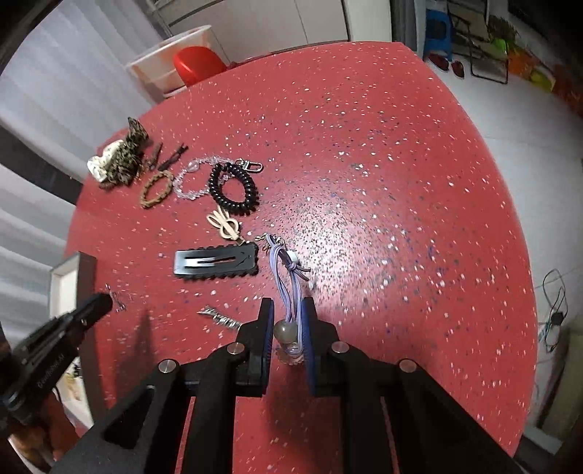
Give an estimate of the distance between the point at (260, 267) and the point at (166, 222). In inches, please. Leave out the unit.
5
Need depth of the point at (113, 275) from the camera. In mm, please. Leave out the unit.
236
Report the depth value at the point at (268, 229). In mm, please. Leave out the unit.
189
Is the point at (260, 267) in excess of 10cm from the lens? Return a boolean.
True
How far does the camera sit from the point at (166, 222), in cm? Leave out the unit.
23
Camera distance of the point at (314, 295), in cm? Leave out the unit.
16
